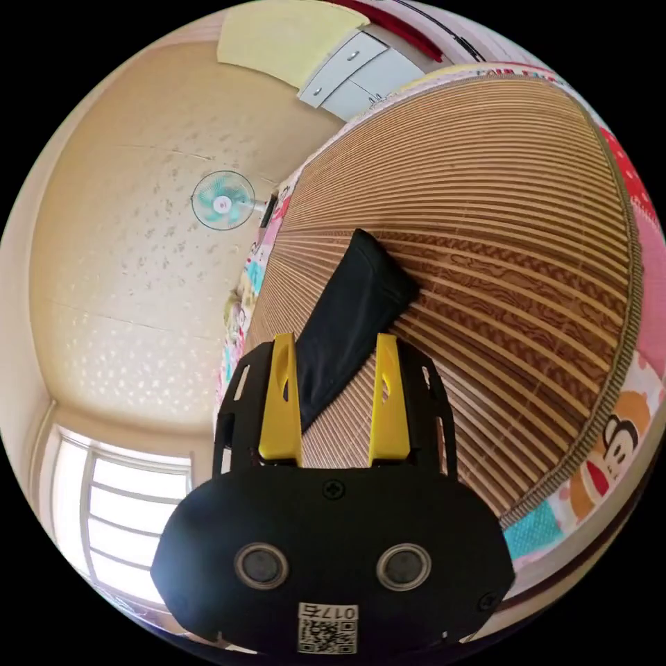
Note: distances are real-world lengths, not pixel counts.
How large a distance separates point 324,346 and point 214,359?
5.819 feet

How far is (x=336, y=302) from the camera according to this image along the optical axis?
8.42 inches

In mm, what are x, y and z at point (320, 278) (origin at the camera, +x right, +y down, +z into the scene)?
(-18, -88, 265)

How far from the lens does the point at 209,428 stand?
77.63 inches

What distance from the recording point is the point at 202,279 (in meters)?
1.24

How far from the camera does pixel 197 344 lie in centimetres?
147.3

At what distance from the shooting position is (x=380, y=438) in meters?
0.06

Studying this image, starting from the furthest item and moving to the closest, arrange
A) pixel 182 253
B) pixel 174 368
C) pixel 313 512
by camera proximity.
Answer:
pixel 174 368 > pixel 182 253 > pixel 313 512

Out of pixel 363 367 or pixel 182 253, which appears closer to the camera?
pixel 363 367

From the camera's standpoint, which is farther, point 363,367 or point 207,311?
point 207,311

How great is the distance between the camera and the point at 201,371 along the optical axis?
161.1cm

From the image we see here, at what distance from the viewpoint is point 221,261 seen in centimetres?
123.6

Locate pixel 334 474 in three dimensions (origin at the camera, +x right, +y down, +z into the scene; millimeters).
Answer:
(0, 38, 48)

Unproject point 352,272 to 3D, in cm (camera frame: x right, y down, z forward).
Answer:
(2.0, -7.1, 19.5)

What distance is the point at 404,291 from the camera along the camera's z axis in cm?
13.8

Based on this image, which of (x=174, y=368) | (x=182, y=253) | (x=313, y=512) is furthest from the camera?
(x=174, y=368)

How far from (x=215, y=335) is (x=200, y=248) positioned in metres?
0.73

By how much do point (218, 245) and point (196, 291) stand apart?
15.37 inches

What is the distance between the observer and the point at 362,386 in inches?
6.53

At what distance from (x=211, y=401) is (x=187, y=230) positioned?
1.66m

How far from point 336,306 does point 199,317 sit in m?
1.60

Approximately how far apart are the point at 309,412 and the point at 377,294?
0.521ft

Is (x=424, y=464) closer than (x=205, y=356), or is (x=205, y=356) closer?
(x=424, y=464)
